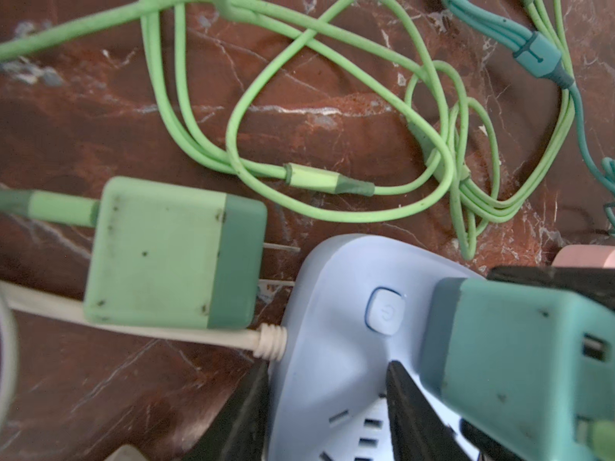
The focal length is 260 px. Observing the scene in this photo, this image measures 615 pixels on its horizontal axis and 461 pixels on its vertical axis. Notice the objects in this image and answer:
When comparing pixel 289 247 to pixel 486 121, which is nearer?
pixel 289 247

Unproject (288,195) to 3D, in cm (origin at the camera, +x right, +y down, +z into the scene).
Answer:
(-0.8, -1.5, 11.7)

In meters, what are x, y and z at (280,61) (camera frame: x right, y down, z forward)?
(-0.011, -0.068, 0.112)

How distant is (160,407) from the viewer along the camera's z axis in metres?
0.104

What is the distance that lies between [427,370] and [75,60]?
162 mm

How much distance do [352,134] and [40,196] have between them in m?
0.113

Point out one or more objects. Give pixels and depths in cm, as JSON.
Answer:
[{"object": "teal plug", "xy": [519, 359], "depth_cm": 6.3}, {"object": "loose green plug", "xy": [168, 256], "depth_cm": 8.0}]

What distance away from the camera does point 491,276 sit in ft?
0.281

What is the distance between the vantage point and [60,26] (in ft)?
0.311

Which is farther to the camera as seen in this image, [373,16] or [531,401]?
[373,16]

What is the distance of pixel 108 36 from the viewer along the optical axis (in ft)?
0.326

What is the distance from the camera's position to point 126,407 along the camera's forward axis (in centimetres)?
10.1

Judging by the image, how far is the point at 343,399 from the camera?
9.1cm

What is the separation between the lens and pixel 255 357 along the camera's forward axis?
0.113 metres

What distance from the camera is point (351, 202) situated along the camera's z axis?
0.125 metres

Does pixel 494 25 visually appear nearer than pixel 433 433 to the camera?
No

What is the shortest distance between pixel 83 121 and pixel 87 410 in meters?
0.095

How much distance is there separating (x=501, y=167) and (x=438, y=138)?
7.4cm
